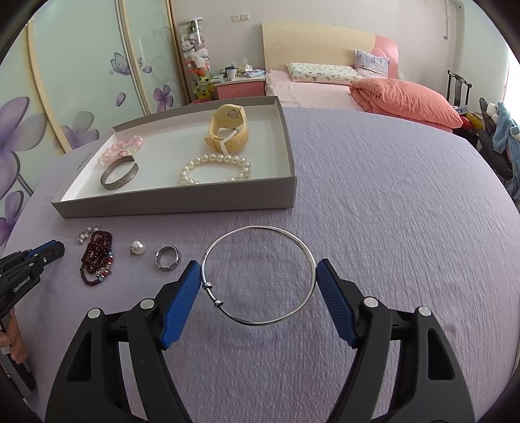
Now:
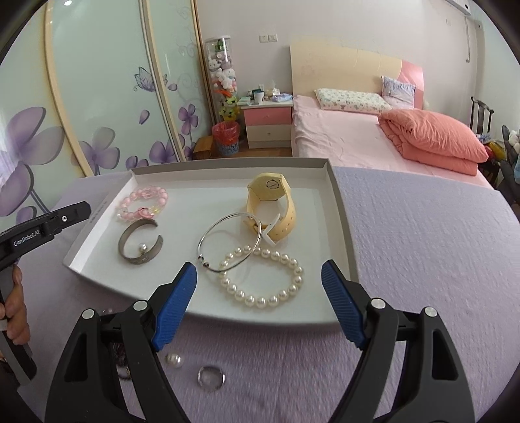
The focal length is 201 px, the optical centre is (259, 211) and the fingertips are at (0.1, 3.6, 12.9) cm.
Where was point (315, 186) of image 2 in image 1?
[267, 118]
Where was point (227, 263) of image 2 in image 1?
[187, 168]
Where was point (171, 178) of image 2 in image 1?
[146, 129]
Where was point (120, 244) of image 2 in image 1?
[102, 179]
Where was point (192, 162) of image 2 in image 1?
[163, 113]
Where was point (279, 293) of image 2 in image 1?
[228, 179]
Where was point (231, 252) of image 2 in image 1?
[192, 161]
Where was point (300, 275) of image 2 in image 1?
[247, 167]
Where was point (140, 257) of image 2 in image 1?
[118, 181]
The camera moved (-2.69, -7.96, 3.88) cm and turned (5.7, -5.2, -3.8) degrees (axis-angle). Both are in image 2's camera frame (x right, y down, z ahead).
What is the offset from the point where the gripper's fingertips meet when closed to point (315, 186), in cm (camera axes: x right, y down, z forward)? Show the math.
Same point in image 1: (267, 118)
Lens distortion: too large to triangulate
Depth by eye ≈ 25.8 cm
Right of the camera ≈ 7.4 cm
Down from the camera ≈ -3.3 cm
From the fingertips = (right, down, depth) − fingertips = (7.4, -3.3, 25.8) − (0.1, 3.6, 12.9) = (7.3, -6.9, 12.9) cm
Between the fingers? no
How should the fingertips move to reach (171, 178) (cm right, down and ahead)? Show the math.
Same point in image 1: (146, 129)
Lens distortion: too large to triangulate
Depth by eye ≈ 29.8 cm
Right of the camera ≈ -14.2 cm
Down from the camera ≈ -5.3 cm
From the fingertips = (right, down, depth) − fingertips = (-14.2, -5.3, 29.8) − (0.1, 3.6, 12.9) = (-14.3, -8.9, 16.9) cm
Between the fingers? no
